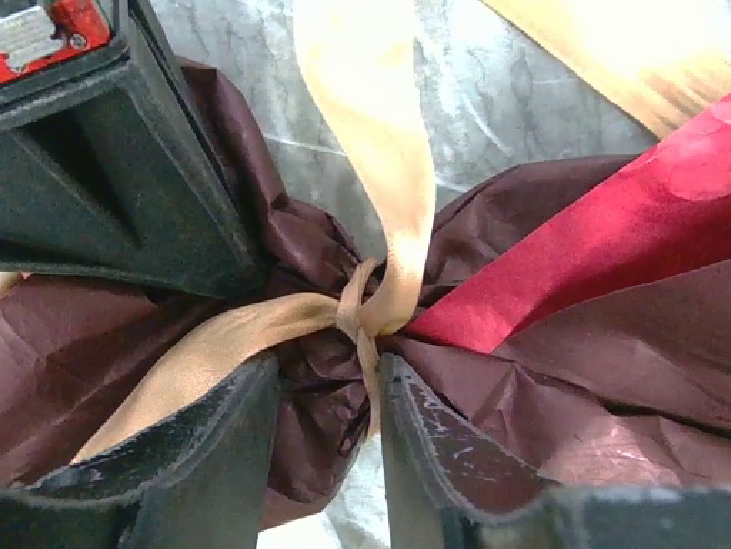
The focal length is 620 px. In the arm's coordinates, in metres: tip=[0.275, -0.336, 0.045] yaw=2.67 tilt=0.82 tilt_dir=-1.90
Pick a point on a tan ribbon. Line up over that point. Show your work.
Tan ribbon: pixel (397, 182)
Where the gripper would land: (336, 358)
Error right in the picture: about 0.016 m
Error up in the picture: about 0.044 m
Picture right, in the arm's axes = (cos(yaw), sin(yaw)) = (cos(2.67), sin(2.67)) = (-0.891, 0.454)
Picture up, in the arm's axes = (-sin(yaw), cos(yaw)) = (-0.454, -0.891)
Move = error right * picture right + error up * picture up = 0.016 * (-0.891, 0.454) + 0.044 * (-0.454, -0.891) = (-0.034, -0.032) m
Goal = tip + move = (0.275, -0.336) + (-0.034, -0.032) = (0.241, -0.368) m
Length of the move = sqrt((-0.034)^2 + (-0.032)^2) = 0.047 m
Already lined up (within 0.02 m)? 0.047 >= 0.02, so no
